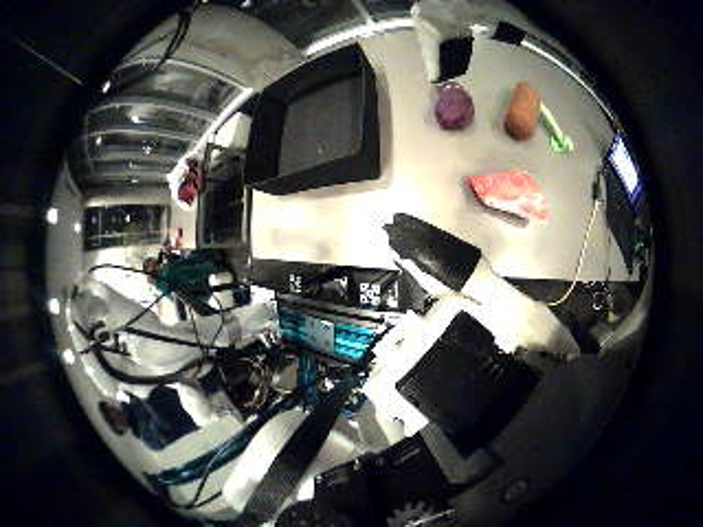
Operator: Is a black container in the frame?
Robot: yes
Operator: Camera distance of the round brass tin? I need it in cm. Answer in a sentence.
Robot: There isn't a round brass tin in this view.
